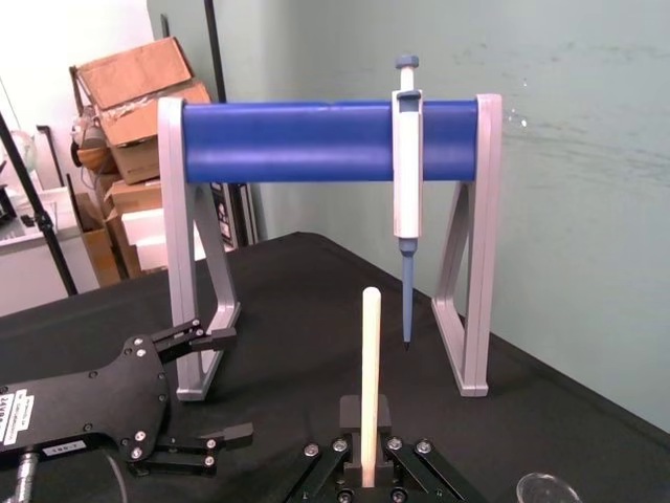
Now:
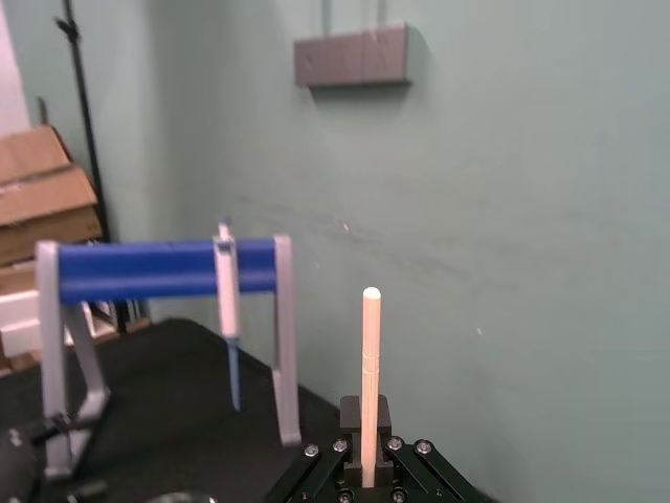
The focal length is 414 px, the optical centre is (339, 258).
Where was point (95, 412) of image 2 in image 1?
[227, 327]
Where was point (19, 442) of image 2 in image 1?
[144, 354]
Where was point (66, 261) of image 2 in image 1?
[192, 122]
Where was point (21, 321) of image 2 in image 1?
[153, 235]
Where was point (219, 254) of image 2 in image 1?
[399, 113]
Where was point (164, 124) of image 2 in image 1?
[288, 18]
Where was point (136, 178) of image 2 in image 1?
[256, 89]
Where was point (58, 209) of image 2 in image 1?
hidden
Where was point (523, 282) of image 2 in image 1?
out of view
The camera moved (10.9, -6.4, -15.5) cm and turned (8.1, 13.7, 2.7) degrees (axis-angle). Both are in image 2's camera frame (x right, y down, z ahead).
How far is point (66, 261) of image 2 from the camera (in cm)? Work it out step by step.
Same point in image 1: (192, 122)
Lens distortion: small
Corrected for the turn = (192, 122) rotated by (-8.1, -13.7, -2.7) degrees = (70, 182)
Disparity in y = 182 − 261 = -79 px
Pixels from centre = 182 − 258 = -76 px
Depth = (focal length × move down − pixels from centre × move ahead) ÷ disparity = (414 × (-6.4) − (-76) × (-15.5)) ÷ (-79) = (-2649.6 − 1178) ÷ (-79) = -3827.6 ÷ (-79) = 48.5 cm
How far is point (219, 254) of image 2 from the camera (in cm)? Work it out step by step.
Same point in image 1: (399, 113)
Lens distortion: small
Corrected for the turn = (399, 113) rotated by (-8.1, -13.7, -2.7) degrees = (294, 176)
Disparity in y = 176 − 254 = -78 px
Pixels from centre = 176 − 258 = -82 px
Depth = (focal length × move down − pixels from centre × move ahead) ÷ disparity = (414 × (-6.4) − (-82) × (-15.5)) ÷ (-78) = (-2649.6 − 1271) ÷ (-78) = -3920.6 ÷ (-78) = 50.3 cm
